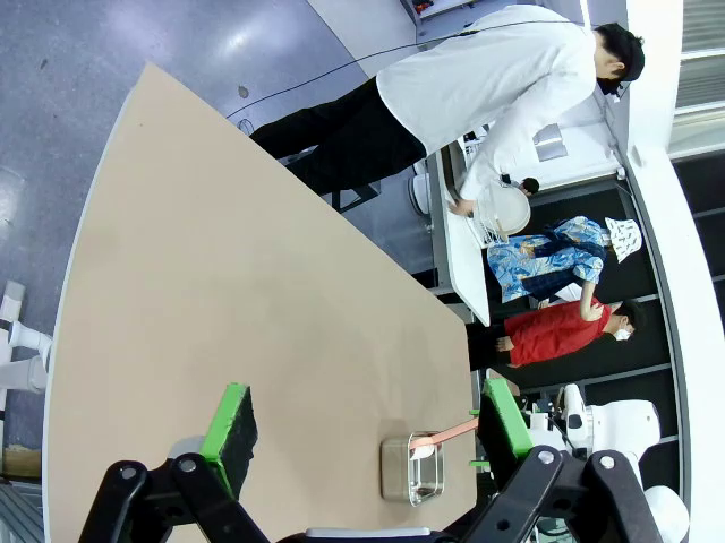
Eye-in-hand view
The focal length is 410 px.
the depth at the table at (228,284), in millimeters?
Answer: 420 millimeters.
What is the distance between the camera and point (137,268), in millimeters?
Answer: 321 millimeters.
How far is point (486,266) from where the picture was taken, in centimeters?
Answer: 216.5 centimeters.
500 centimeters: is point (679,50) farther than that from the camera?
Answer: No.
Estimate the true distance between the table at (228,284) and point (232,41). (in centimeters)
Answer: 187.2 centimeters.
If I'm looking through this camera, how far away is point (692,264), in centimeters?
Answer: 340.3 centimeters.
